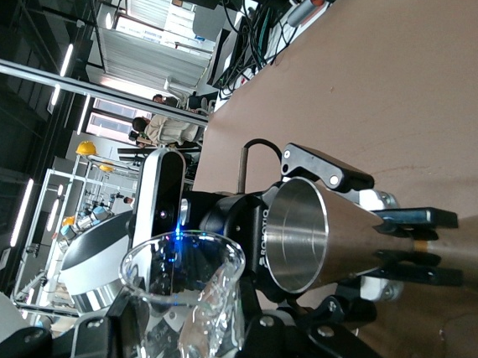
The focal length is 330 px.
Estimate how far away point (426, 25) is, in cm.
34.0
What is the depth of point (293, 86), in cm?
63.7
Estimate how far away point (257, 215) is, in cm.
24.8
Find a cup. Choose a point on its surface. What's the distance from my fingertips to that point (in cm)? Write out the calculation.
Where the fingertips would meet: pixel (190, 291), depth: about 16.4 cm
Cup: pixel (180, 276), depth: about 16.7 cm
Forward = object depth - fingertip depth = 16.7 - 16.4 = 0.3 cm
Right of the fingertips: about -0.5 cm
Down from the fingertips: about -0.6 cm
Distance = sqrt(forward^2 + right^2 + down^2) = sqrt(0.3^2 + (-0.5)^2 + (-0.6)^2) = 0.8 cm
